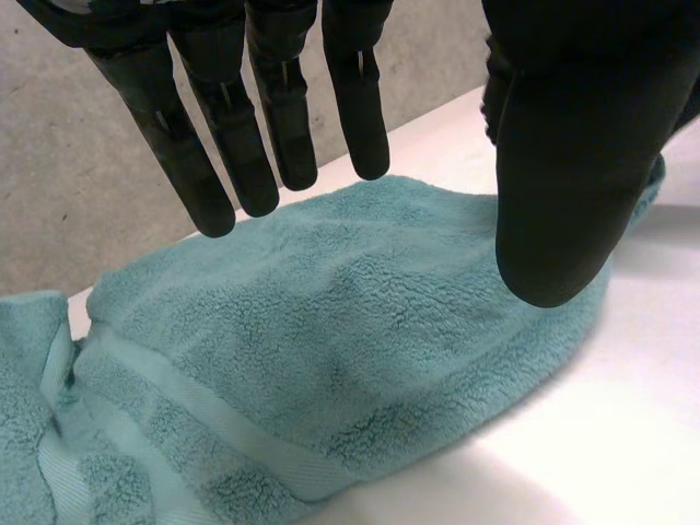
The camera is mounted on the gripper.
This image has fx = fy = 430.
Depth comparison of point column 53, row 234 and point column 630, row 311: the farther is point column 53, row 234.
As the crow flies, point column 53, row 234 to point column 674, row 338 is 0.679 m.
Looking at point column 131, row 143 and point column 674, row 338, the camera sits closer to point column 674, row 338.
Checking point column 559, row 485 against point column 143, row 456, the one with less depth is point column 559, row 485.
